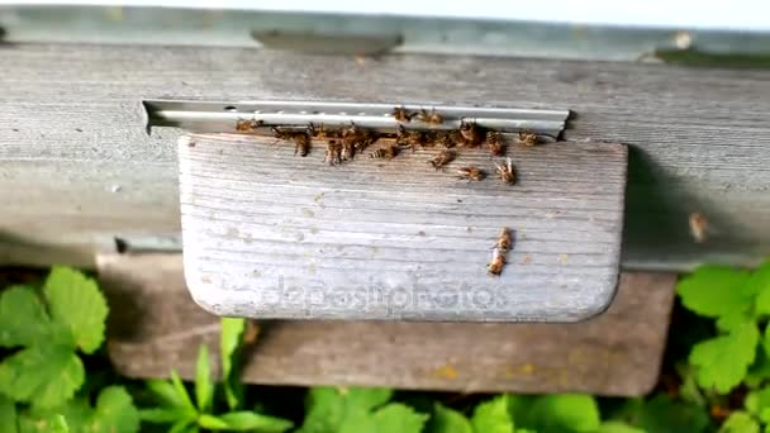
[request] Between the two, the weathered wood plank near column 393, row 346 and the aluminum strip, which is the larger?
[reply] weathered wood plank
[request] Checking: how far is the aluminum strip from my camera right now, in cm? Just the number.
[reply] 54.4
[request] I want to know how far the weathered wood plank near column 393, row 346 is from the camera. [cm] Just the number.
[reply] 74.8
